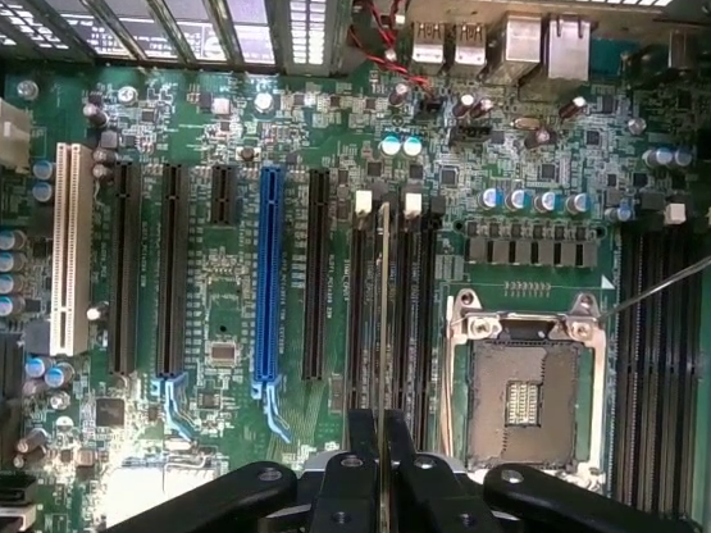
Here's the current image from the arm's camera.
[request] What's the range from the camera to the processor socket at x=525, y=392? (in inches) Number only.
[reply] 9.0
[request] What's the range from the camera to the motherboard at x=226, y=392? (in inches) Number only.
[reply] 8.6
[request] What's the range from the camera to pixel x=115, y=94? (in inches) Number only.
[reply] 8.4
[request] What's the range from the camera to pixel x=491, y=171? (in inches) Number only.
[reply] 9.0
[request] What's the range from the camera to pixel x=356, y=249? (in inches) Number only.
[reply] 8.7
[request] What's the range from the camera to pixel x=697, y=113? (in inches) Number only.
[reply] 9.4
